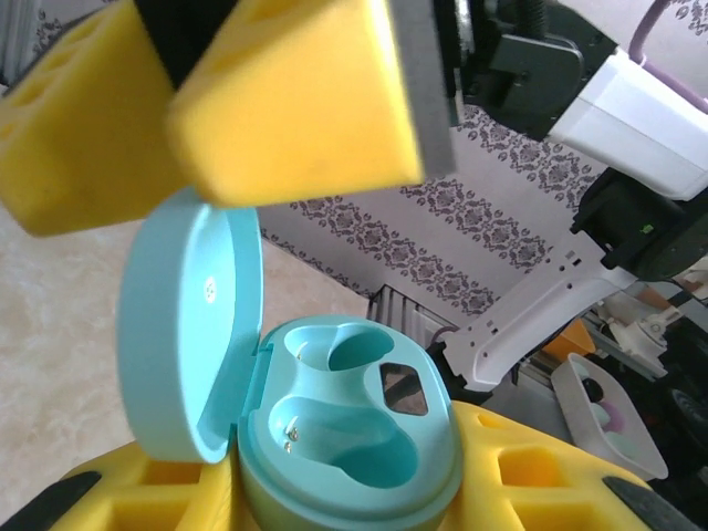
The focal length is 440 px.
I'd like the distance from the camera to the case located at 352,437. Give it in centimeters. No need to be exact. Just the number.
7
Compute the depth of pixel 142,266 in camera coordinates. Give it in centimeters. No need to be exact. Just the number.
6
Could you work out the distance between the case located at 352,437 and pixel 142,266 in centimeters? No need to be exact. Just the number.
4
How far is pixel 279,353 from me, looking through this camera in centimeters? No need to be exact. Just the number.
8
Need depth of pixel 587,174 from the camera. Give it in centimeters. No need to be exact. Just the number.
68
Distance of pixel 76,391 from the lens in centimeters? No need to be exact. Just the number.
40
